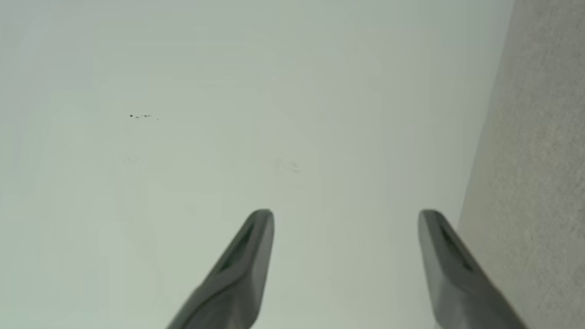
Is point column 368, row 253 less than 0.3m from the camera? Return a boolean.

False

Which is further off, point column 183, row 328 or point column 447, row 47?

Point column 447, row 47

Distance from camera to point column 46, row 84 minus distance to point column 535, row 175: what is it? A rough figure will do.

0.42m

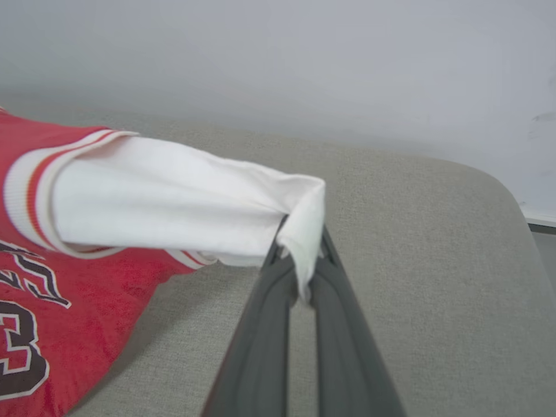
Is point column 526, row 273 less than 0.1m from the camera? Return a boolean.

False

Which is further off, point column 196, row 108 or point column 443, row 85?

Point column 196, row 108

